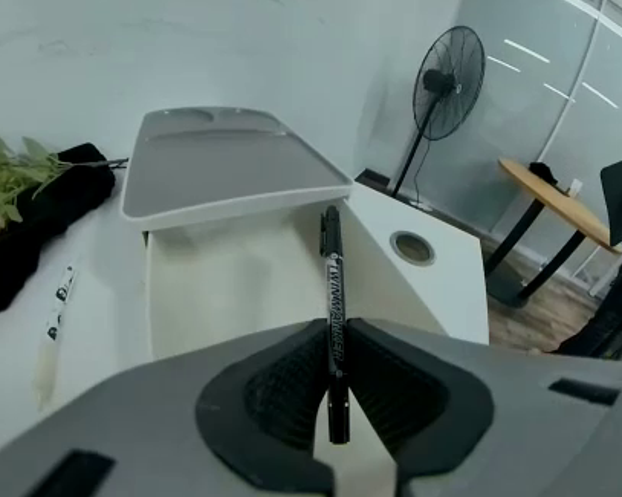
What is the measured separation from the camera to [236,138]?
0.816 feet

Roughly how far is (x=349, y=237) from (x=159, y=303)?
16.4 centimetres

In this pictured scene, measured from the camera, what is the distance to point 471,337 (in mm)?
213

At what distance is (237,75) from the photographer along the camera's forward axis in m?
0.437

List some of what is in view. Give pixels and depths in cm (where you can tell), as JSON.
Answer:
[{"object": "pen", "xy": [333, 308]}, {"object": "fan", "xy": [448, 97], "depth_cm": 122.2}]

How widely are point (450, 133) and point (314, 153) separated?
5.754 ft

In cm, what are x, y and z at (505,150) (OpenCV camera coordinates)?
(160.4, -75.5, 141.8)

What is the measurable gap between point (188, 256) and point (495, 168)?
225.3 cm

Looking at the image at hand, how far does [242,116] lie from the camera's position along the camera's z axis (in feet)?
1.001

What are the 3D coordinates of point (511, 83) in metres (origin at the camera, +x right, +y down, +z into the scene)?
(1.521, -1.200, 1.097)

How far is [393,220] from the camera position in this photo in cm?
34.2

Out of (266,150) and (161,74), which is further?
(161,74)

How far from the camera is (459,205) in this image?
1.907m

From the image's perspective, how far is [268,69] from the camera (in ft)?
1.633

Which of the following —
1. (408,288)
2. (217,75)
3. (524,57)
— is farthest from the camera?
(524,57)

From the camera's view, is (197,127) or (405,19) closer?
(197,127)

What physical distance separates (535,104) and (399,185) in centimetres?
134.1

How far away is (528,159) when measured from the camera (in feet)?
4.437
